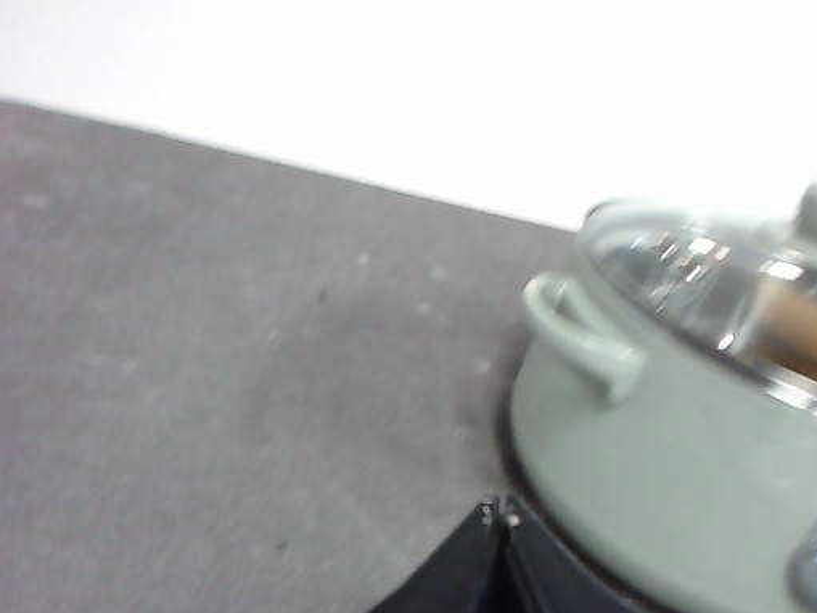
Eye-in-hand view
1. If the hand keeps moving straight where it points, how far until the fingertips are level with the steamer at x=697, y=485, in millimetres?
159 mm forward.
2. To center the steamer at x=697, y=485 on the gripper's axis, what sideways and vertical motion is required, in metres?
Shift 0.084 m right and 0.082 m down.
